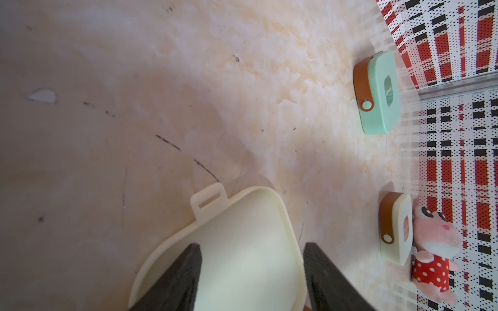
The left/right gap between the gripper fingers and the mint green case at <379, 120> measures 18 cm to the right.
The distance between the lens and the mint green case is 24 cm.
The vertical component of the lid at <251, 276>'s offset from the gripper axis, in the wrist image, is 4 cm down.
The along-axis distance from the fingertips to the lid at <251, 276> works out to 1 cm.
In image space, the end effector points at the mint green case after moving up.
